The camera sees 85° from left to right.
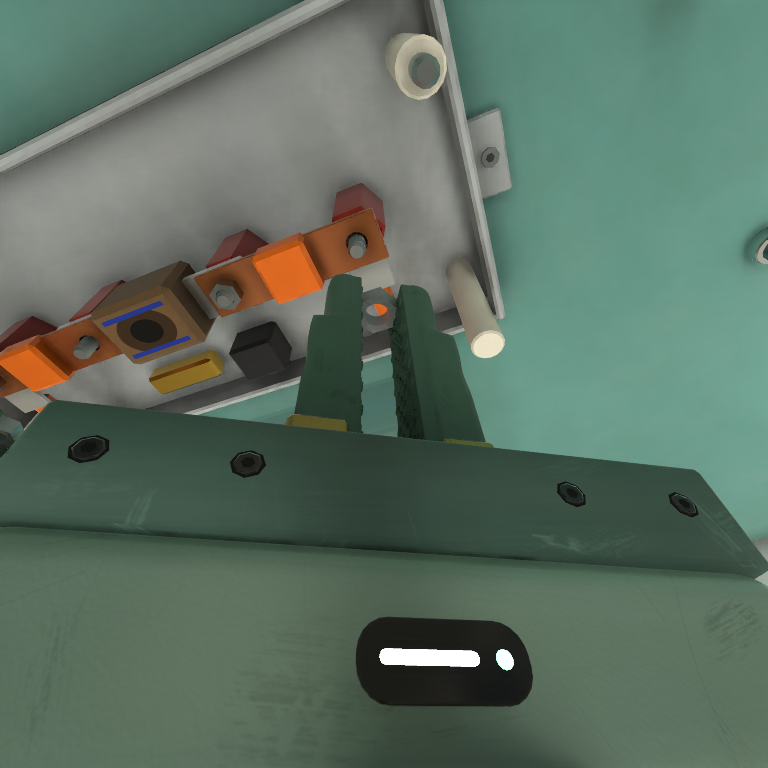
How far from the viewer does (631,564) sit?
6.1 cm

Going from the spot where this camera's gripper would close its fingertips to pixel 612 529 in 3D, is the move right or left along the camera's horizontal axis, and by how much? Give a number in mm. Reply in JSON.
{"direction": "right", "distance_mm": 37}

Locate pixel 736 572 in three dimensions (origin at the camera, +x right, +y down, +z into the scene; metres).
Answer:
(0.054, 0.029, 0.064)

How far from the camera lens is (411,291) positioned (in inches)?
5.56

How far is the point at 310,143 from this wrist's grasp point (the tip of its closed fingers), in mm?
115

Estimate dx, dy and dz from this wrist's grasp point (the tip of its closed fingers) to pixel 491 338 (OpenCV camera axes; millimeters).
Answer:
(52, 7, 42)

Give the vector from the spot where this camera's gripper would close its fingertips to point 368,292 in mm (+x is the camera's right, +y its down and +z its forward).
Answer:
(-3, -3, -6)

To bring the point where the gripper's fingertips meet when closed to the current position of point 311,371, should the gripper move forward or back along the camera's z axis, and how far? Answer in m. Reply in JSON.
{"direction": "back", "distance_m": 0.053}

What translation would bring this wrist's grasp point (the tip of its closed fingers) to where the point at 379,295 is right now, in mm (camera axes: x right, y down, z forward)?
(1, -1, -10)

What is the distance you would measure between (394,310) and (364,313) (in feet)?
0.036

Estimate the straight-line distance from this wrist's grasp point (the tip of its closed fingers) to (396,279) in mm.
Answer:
115

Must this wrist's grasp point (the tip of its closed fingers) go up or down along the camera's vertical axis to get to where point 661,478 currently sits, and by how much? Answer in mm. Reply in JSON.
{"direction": "down", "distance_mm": 45}

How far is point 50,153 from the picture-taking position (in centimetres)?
20.8

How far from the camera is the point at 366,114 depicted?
202 millimetres

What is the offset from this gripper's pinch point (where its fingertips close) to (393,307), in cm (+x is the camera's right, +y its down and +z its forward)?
(0.6, 0.2, -0.7)

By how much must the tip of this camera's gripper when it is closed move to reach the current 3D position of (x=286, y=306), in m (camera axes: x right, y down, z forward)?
(-0.060, -0.021, 0.118)

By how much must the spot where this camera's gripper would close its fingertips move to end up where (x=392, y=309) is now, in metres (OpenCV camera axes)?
(0.006, 0.003, -0.007)

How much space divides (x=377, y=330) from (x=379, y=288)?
0.015 m

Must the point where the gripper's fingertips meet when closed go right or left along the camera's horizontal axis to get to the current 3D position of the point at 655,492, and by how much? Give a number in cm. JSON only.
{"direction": "right", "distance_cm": 4.9}
